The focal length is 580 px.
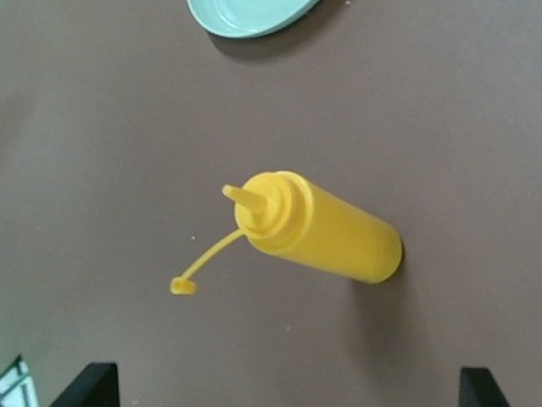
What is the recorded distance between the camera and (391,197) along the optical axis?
1.430ft

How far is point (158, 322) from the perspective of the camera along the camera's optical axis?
54.3 cm

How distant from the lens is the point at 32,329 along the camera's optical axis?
2.108 ft

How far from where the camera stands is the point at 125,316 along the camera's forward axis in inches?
22.38

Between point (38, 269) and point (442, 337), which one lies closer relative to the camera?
point (442, 337)

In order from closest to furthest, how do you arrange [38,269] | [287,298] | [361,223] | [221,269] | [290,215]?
[290,215] → [361,223] → [287,298] → [221,269] → [38,269]

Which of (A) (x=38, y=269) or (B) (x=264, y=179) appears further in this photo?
(A) (x=38, y=269)

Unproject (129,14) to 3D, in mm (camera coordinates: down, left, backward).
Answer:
(-224, 166, -693)

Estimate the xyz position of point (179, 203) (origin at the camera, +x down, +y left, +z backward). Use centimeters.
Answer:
(-0.1, 8.6, -56.4)

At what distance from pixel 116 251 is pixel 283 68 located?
0.246 metres

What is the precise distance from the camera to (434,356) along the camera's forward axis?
1.274 feet

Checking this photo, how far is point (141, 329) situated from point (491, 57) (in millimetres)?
384

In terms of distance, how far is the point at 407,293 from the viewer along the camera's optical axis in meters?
0.410

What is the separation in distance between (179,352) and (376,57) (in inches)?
11.93

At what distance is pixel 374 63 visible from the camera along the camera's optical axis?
0.475 m

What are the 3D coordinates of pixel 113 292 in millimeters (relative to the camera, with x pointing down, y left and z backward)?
(85, 151, -586)

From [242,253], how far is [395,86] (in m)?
0.190

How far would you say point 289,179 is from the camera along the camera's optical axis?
12.73 inches

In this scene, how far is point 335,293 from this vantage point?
444 mm

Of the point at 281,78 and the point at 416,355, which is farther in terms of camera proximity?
the point at 281,78

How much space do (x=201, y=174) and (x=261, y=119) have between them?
7.9cm

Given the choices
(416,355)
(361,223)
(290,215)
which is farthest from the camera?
(416,355)
